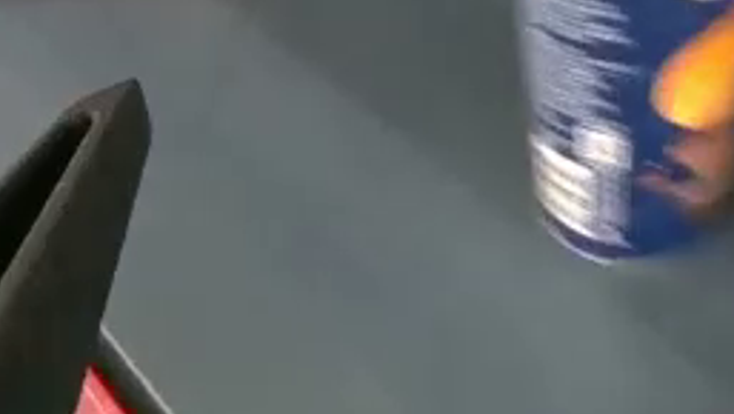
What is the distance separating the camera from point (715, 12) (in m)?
0.224

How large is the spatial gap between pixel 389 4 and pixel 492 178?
0.120 m

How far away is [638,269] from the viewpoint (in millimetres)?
320

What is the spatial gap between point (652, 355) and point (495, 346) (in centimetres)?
5.0

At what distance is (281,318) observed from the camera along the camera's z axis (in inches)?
13.05

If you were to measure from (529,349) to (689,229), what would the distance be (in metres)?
0.065

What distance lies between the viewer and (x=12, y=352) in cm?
8.8

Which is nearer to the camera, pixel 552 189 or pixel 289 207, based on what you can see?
pixel 552 189

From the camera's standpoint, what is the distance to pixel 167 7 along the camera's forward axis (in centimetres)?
45.9

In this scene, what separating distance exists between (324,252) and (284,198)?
32mm

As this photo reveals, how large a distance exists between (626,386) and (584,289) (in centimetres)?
3.9

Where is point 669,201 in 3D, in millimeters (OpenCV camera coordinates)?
(93, -1, 281)

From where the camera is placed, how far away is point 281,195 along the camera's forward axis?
0.368 m

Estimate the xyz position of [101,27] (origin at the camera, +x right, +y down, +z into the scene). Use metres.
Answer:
(-0.126, -0.086, 0.456)

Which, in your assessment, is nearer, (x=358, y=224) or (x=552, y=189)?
(x=552, y=189)

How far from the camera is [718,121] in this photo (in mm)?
262

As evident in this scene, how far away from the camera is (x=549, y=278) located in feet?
1.063

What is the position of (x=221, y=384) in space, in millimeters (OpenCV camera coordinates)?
(-47, 58, 318)

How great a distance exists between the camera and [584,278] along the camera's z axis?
32.2 centimetres

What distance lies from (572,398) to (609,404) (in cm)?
1.1
